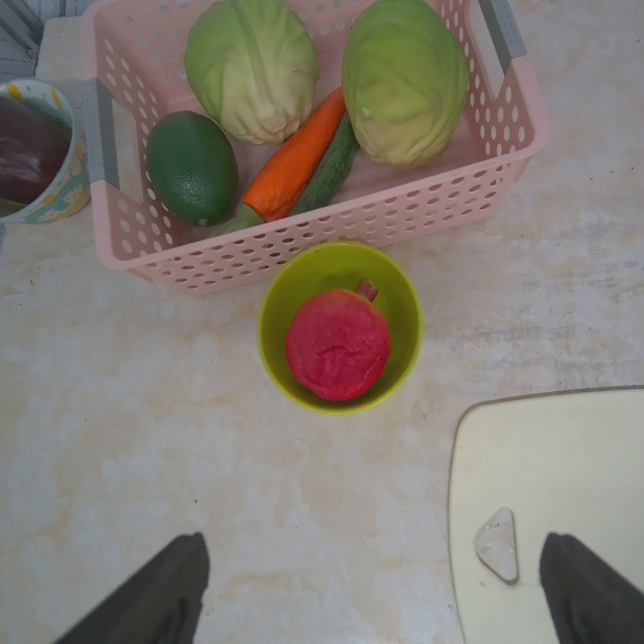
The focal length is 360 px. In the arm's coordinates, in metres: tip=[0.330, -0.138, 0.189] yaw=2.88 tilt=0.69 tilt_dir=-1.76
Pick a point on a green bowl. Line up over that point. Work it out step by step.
Green bowl: at (410, 312)
Going straight down, the gripper lands at: (376, 464)
Gap right in the image ≈ 0.025 m
Gap up in the image ≈ 0.095 m
Image right, in the arm's axes = (cos(yaw), sin(yaw)) = (cos(2.88), sin(2.88)) = (-0.966, 0.259)
Image up, in the arm's axes = (-sin(yaw), cos(yaw)) = (-0.259, -0.966)
Move = gap right × image right + gap up × image up = 0.025 × (-0.966, 0.259) + 0.095 × (-0.259, -0.966) = (-0.049, -0.085) m
Goal = tip + move = (0.330, -0.138) + (-0.049, -0.085) = (0.281, -0.223) m
Distance to move = √((-0.049)² + (-0.085)²) = 0.098 m
Lined up already (within 0.02 m)? 0.098 ≥ 0.02, so no
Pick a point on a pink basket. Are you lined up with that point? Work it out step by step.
Pink basket: at (265, 254)
Going straight down, the gripper lands at: (376, 464)
Gap right in the image ≈ -0.077 m
Gap up in the image ≈ 0.139 m
Image right, in the arm's axes = (cos(yaw), sin(yaw)) = (cos(2.88), sin(2.88)) = (-0.966, 0.259)
Image up, in the arm's axes = (-sin(yaw), cos(yaw)) = (-0.259, -0.966)
Move = gap right × image right + gap up × image up = -0.077 × (-0.966, 0.259) + 0.139 × (-0.259, -0.966) = (0.038, -0.154) m
Goal = tip + move = (0.330, -0.138) + (0.038, -0.154) = (0.368, -0.292) m
Distance to move = √(0.038² + (-0.154)²) = 0.159 m
Lined up (within 0.02 m)? 0.159 ≥ 0.02, so no
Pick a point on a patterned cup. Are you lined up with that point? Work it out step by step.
Patterned cup: at (17, 211)
Going straight down, the gripper lands at: (376, 464)
Gap right in the image ≈ -0.291 m
Gap up in the image ≈ 0.189 m
Image right, in the arm's axes = (cos(yaw), sin(yaw)) = (cos(2.88), sin(2.88)) = (-0.966, 0.259)
Image up, in the arm's axes = (-sin(yaw), cos(yaw)) = (-0.259, -0.966)
Move = gap right × image right + gap up × image up = -0.291 × (-0.966, 0.259) + 0.189 × (-0.259, -0.966) = (0.232, -0.258) m
Goal = tip + move = (0.330, -0.138) + (0.232, -0.258) = (0.562, -0.396) m
Distance to move = √(0.232² + (-0.258)²) = 0.347 m
Lined up (within 0.02 m)? 0.347 ≥ 0.02, so no
